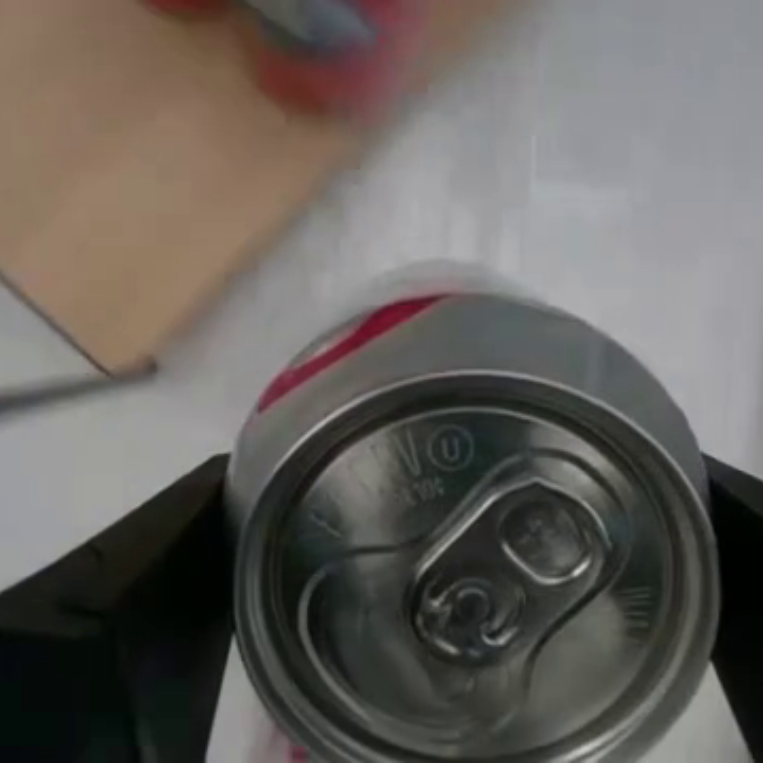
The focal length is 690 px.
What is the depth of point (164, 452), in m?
0.310
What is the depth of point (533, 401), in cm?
7.9
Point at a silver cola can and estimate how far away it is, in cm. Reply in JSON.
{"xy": [475, 581], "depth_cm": 8.2}
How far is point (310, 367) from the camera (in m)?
0.093
